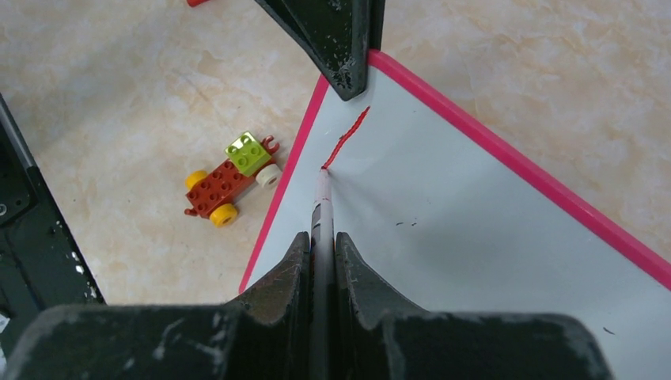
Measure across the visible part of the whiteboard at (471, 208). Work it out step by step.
Physical size ≈ 16.6 cm
Endpoints: (286, 166), (649, 249)
Size in pixels = √((649 - 286)² + (249 - 166)²) = 372 px
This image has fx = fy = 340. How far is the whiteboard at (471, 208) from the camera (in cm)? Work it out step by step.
Depth = focal length × physical size / size in pixels = 340 × 16.6 / 372 = 15.2 cm
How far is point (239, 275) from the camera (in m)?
0.365
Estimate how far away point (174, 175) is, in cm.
39.2
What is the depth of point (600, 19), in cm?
36.7
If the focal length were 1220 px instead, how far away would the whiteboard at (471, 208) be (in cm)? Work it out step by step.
Depth = focal length × physical size / size in pixels = 1220 × 16.6 / 372 = 54.4 cm
